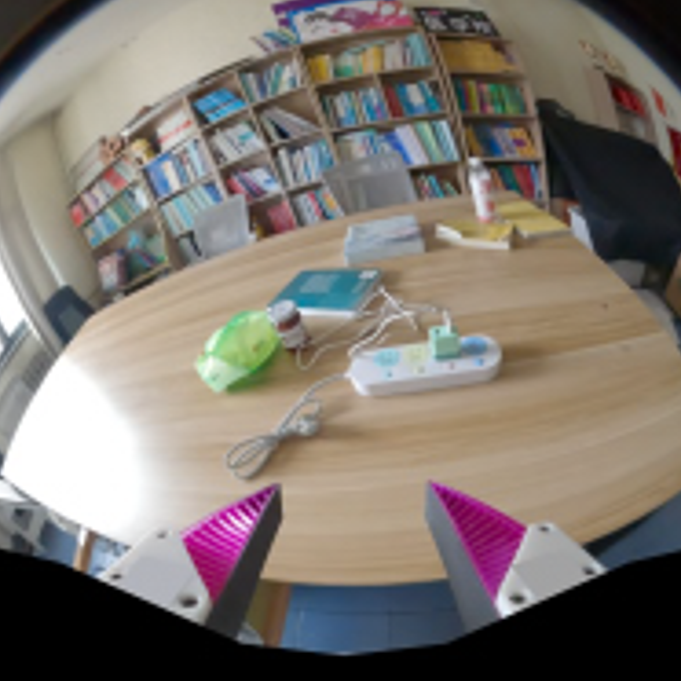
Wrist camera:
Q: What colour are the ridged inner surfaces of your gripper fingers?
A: Bright pink or magenta.
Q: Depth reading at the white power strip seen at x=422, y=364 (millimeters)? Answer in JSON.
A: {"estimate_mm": 459}
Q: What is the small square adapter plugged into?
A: It is plugged into the power strip on the table.
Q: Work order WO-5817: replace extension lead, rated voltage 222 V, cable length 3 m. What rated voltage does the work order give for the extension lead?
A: The work order gives a rated voltage of 222 V.
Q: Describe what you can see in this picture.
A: A wooden table holds a power strip with cables, books, a small jar, a green object and a bottle, with full bookshelves behind it and my two gripper fingers in the foreground.
